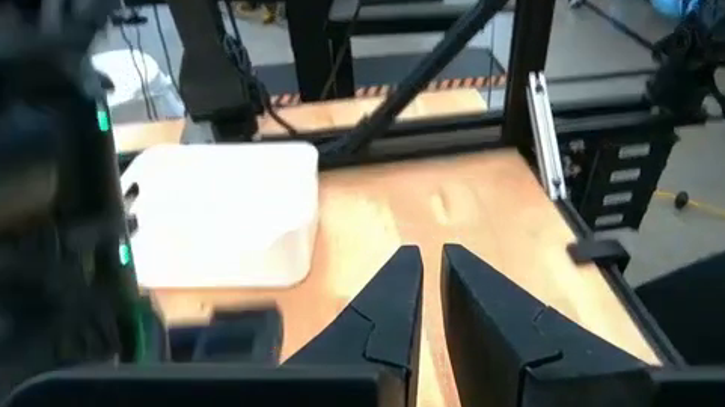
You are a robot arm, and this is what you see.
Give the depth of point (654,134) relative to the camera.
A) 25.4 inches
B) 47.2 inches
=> A
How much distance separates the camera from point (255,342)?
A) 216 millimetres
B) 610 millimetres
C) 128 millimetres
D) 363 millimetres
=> A
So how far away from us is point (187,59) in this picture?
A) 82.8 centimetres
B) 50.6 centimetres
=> B
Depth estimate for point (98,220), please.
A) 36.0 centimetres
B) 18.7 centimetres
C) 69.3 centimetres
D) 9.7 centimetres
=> B
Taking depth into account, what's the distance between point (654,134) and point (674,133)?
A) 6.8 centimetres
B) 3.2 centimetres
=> B
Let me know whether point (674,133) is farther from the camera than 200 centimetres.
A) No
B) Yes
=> A
